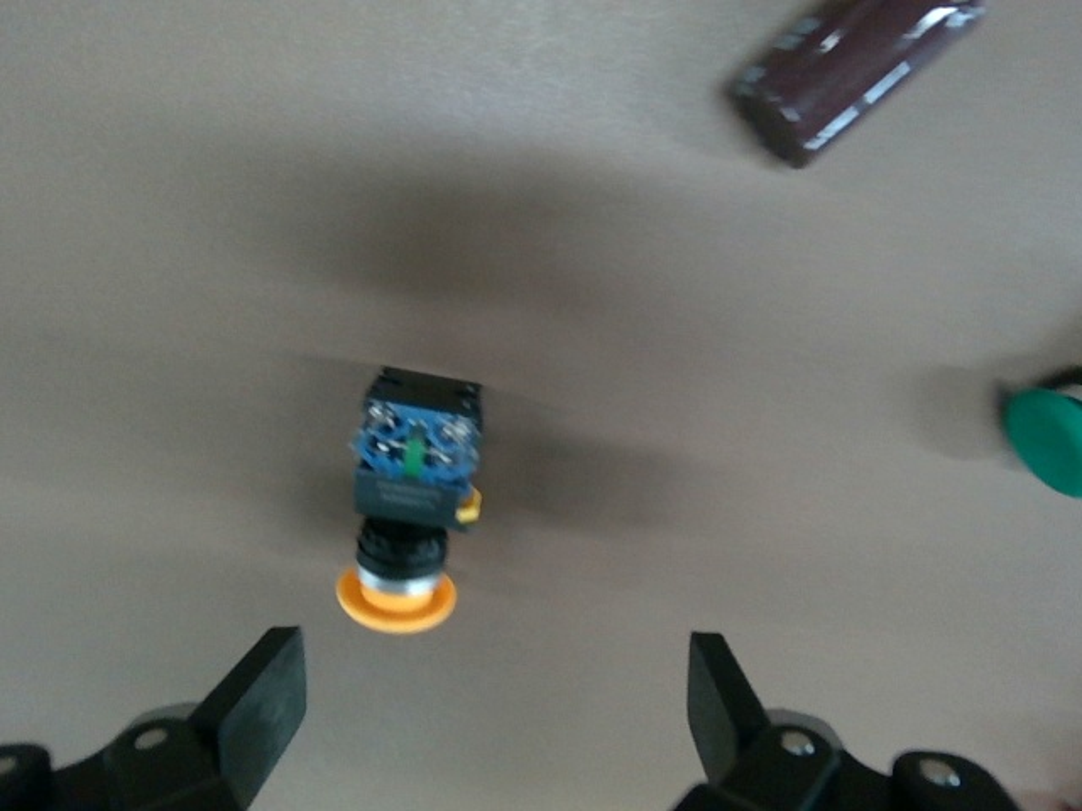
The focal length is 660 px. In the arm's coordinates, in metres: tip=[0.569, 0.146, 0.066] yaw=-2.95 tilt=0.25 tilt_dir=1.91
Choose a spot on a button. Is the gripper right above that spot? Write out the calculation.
Button: at (408, 509)
Going straight down, the gripper lands at: (504, 502)
Error right in the picture: about -0.029 m
Error up in the picture: about 0.015 m
Picture right, in the arm's axes = (cos(yaw), sin(yaw)) = (cos(-2.95), sin(-2.95)) = (-0.982, -0.190)
Picture up, in the arm's axes = (-sin(yaw), cos(yaw)) = (0.190, -0.982)
Move = error right * picture right + error up * picture up = -0.029 * (-0.982, -0.190) + 0.015 * (0.190, -0.982) = (0.031, -0.009) m
New position = tip + move = (0.569, 0.146) + (0.031, -0.009) = (0.600, 0.137) m
Length of the move = sqrt(0.031^2 + (-0.009)^2) = 0.032 m
Lined up (within 0.02 m)? 0.032 >= 0.02, so no
